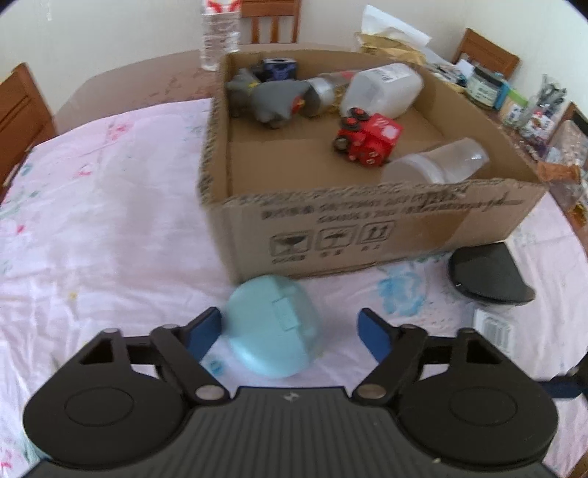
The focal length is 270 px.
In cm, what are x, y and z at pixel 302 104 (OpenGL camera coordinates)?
(1.1, 13.0, -22.7)

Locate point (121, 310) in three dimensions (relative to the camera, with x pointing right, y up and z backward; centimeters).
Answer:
(-10.9, -4.1, -14.9)

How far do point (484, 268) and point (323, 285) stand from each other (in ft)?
0.429

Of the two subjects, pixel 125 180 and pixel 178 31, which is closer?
pixel 125 180

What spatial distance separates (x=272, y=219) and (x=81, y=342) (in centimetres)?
14.9

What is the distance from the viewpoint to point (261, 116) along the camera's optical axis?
0.220 meters

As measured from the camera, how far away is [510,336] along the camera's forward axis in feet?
0.478

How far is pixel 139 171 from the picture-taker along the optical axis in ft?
0.716

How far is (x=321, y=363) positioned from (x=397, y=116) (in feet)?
0.865

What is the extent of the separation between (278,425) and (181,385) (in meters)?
0.030

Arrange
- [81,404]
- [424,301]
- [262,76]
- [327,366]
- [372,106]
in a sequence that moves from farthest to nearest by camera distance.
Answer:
1. [262,76]
2. [372,106]
3. [424,301]
4. [327,366]
5. [81,404]

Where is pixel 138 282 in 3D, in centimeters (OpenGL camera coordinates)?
(-10.1, -2.3, -16.1)

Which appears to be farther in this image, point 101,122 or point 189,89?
point 189,89

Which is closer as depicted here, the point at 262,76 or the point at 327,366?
the point at 327,366

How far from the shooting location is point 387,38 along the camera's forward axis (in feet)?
1.249

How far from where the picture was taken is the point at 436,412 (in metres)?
0.047

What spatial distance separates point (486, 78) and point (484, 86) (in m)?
0.018

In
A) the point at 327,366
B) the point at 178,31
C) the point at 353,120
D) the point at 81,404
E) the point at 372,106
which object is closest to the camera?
the point at 81,404

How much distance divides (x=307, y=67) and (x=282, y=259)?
25.0 cm

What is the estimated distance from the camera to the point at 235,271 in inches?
5.94

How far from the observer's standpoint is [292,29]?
2.836 ft

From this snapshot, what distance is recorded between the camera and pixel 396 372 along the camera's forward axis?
68 mm

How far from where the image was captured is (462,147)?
0.171m
